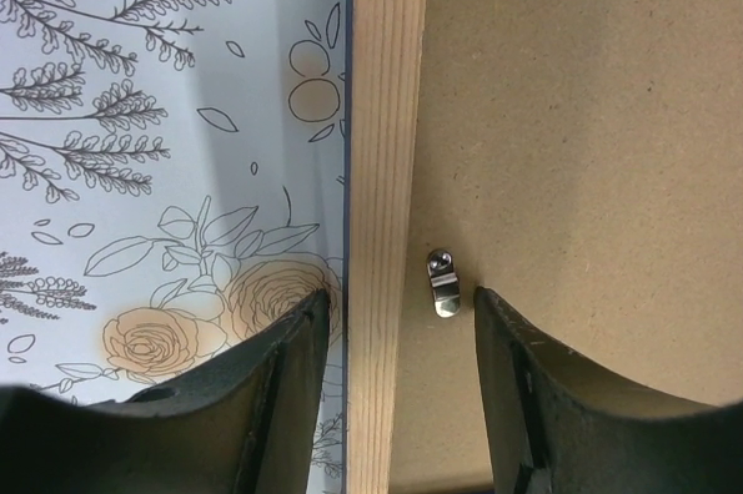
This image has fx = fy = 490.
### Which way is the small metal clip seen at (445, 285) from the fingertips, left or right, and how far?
Right by 14 millimeters.

